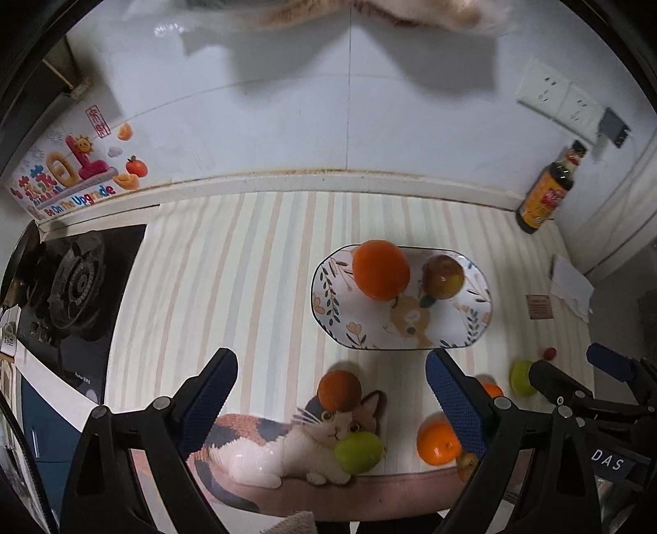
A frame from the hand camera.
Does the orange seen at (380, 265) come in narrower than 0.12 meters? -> yes
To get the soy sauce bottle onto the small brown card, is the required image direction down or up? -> down
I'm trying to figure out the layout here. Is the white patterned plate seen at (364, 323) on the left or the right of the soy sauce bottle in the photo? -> left
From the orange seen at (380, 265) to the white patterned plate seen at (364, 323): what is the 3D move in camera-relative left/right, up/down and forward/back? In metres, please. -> 0.015 left, 0.078 down, 0.035 forward
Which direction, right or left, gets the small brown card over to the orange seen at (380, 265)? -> left
